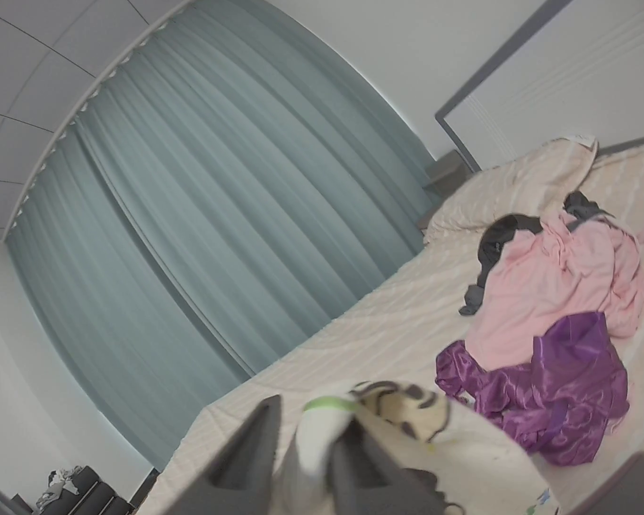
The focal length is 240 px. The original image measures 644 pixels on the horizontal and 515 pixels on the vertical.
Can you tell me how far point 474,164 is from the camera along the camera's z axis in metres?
1.089

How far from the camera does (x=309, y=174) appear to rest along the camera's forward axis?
1360 millimetres

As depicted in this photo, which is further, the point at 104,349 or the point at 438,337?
the point at 104,349

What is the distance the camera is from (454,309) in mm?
559

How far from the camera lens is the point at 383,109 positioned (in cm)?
136.6

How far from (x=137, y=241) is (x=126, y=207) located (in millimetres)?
256

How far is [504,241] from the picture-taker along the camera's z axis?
0.463 meters

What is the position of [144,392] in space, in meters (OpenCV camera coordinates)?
(-1.314, 1.011, 1.383)

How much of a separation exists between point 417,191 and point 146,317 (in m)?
1.948

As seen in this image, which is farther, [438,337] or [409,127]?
[409,127]

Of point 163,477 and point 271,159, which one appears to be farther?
point 271,159

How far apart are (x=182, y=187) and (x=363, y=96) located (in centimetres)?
125.7

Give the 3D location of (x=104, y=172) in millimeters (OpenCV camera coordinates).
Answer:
(-1540, -638, 1302)

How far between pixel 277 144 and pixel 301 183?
11.01 inches

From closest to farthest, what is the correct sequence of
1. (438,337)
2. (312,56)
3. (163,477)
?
(438,337), (163,477), (312,56)

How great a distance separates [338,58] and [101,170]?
71.30 inches

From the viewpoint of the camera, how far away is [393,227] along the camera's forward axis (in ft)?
4.571

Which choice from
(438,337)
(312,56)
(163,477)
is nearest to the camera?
(438,337)

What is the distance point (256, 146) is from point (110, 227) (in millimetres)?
1162

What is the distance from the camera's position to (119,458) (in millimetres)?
1236

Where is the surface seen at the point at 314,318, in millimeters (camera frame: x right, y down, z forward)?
(-38, 351, 1398)

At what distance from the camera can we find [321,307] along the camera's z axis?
1395 mm

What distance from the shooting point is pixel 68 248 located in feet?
4.303
